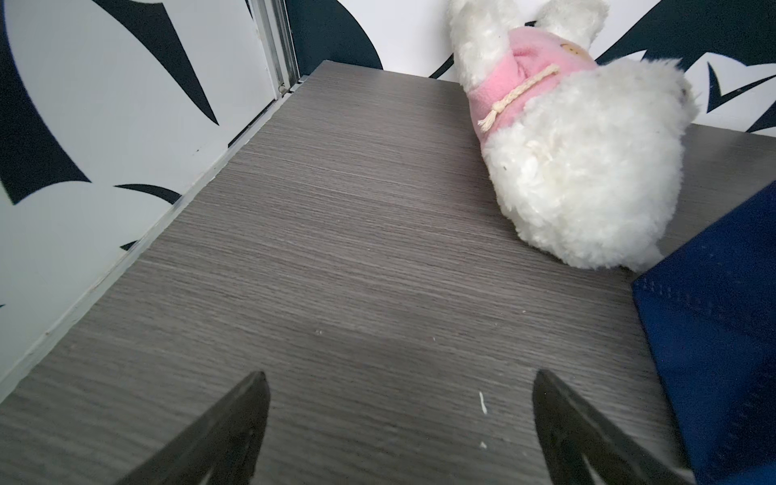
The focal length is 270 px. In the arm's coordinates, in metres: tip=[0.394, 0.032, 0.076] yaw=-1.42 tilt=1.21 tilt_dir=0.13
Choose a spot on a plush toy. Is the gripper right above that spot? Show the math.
Plush toy: at (580, 128)
Spot straight below the gripper: (388, 422)
Gap right in the image ~ 0.098 m
Gap up in the image ~ 0.113 m
Image right, in the arm's axes = (cos(yaw), sin(yaw)) = (cos(-1.42), sin(-1.42)) = (0.150, -0.989)
Image up, in the arm's axes = (-sin(yaw), cos(yaw)) = (0.989, 0.150)
Move = gap right * image right + gap up * image up = 0.098 * (0.150, -0.989) + 0.113 * (0.989, 0.150) = (0.126, -0.080) m
Target = tip + move = (0.394, 0.032) + (0.126, -0.080) = (0.520, -0.048) m
Distance to move = sqrt(0.126**2 + (-0.080)**2) = 0.149 m
Lined up (within 0.02 m)? 0.149 >= 0.02, so no
